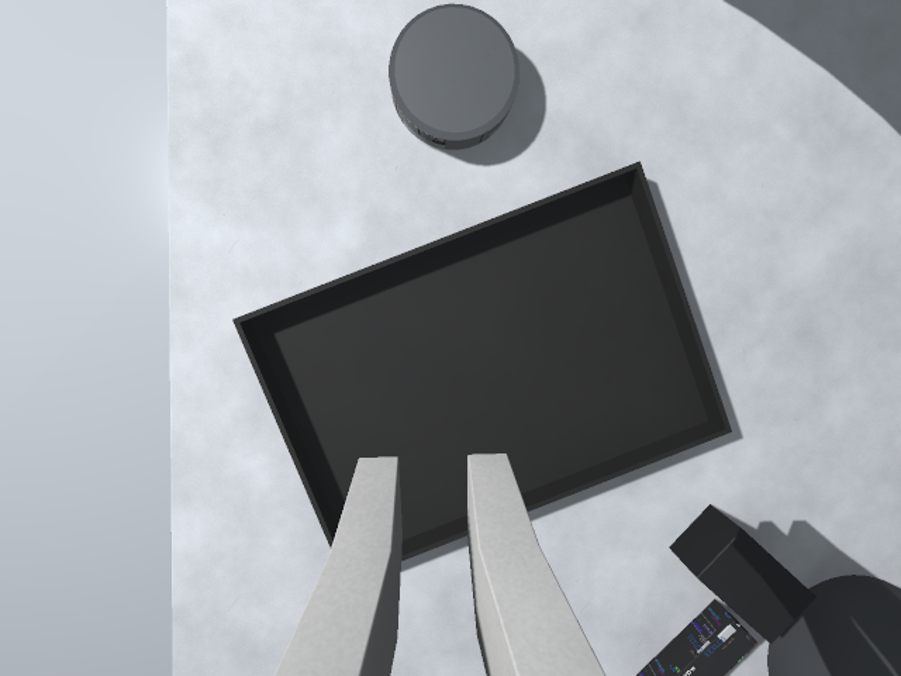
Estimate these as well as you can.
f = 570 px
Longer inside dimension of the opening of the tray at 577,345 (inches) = 11.2
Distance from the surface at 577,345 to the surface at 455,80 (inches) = 7.8
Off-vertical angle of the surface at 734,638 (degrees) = 90
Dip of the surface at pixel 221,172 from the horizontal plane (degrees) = 0
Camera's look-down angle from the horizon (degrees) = 84
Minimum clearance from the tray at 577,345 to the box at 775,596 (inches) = 2.3
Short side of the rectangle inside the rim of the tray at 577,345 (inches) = 7.6
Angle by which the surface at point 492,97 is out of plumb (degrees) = 90
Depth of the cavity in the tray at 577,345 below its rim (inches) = 1.0
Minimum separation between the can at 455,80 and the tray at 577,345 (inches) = 2.1
